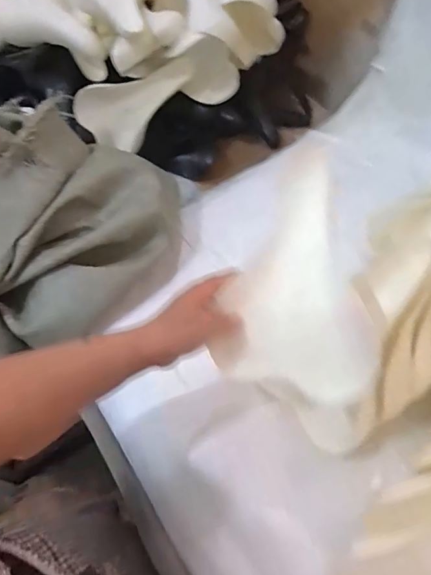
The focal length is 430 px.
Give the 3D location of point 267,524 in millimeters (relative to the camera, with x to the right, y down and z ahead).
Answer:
(55, 265, 535)

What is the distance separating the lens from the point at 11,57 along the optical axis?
93.0cm

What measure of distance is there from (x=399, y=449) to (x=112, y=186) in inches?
20.11

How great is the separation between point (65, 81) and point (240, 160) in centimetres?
45.0

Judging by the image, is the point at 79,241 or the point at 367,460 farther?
the point at 79,241

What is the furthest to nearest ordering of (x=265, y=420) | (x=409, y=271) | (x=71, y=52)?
(x=71, y=52) → (x=265, y=420) → (x=409, y=271)

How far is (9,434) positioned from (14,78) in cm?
91.6

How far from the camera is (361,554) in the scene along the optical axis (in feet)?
1.485

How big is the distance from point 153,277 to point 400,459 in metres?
0.393

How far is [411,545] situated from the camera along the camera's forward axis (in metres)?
0.440

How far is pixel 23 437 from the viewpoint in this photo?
0.387m

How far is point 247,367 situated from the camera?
0.477m

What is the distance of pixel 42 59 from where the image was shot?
90.7cm

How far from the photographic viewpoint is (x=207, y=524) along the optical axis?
0.540 meters

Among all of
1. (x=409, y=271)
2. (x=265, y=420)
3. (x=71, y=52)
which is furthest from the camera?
(x=71, y=52)

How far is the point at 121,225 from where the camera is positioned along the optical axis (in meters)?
0.621

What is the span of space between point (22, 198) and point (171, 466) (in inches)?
17.33

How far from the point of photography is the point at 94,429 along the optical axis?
63.2cm

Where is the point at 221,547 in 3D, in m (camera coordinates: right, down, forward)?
(0.003, 0.290, 0.530)

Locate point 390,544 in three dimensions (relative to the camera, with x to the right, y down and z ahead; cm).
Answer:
(16.0, 23.5, 44.8)

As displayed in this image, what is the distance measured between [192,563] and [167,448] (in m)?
0.122

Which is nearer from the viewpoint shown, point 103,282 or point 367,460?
point 367,460

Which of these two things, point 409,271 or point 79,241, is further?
point 79,241
